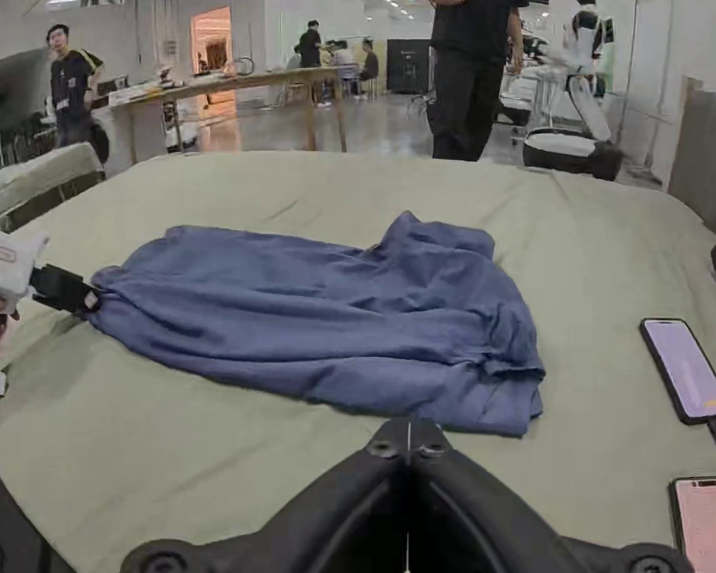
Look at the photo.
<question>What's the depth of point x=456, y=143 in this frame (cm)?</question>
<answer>152.2 cm</answer>
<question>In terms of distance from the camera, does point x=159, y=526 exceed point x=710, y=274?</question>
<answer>no</answer>
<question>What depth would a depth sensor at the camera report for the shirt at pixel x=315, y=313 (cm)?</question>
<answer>40.0 cm</answer>
